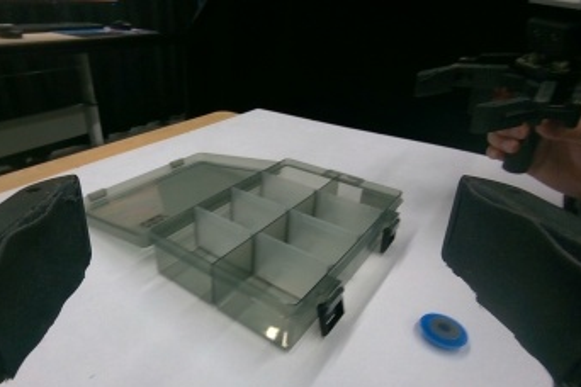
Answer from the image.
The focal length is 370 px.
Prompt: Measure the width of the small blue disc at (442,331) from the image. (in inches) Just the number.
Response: 1.1

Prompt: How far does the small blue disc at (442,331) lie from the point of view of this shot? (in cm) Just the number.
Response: 24.2

